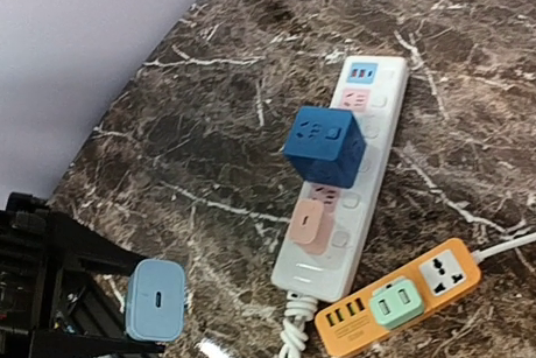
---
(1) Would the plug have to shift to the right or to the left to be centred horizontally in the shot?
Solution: left
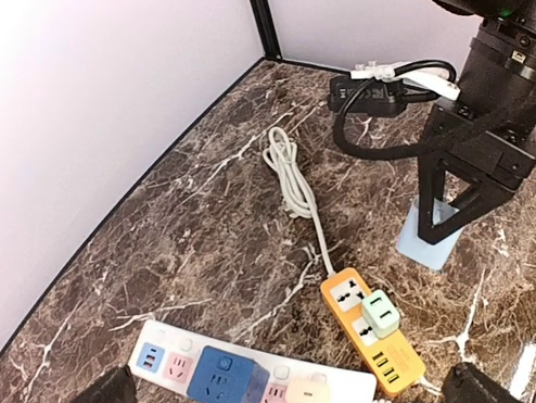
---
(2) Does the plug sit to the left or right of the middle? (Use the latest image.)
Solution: right
